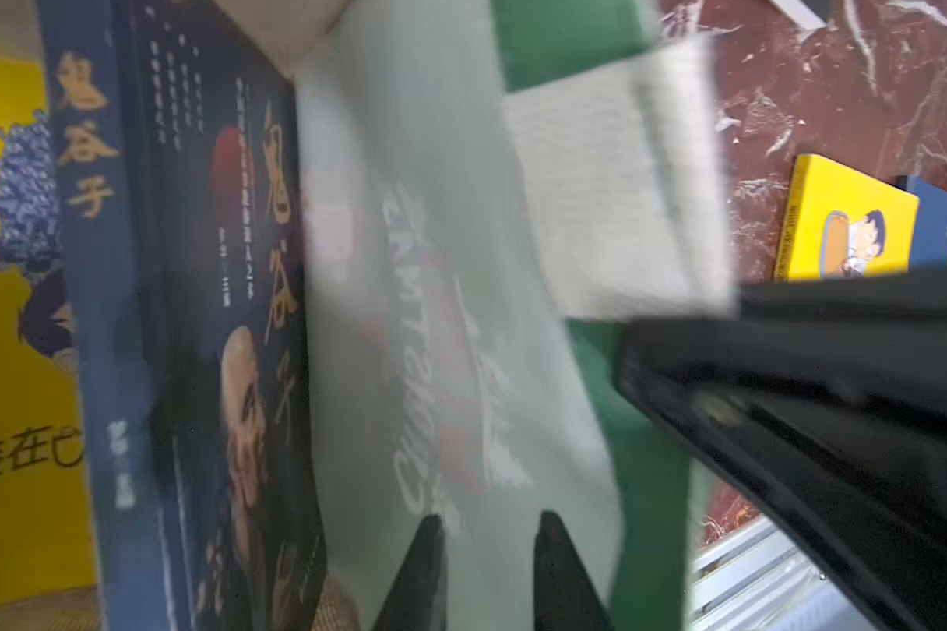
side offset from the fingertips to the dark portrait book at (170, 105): Left by 0.073 m.
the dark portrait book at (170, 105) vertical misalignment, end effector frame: Up by 0.059 m.
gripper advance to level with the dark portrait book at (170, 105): 0.057 m.
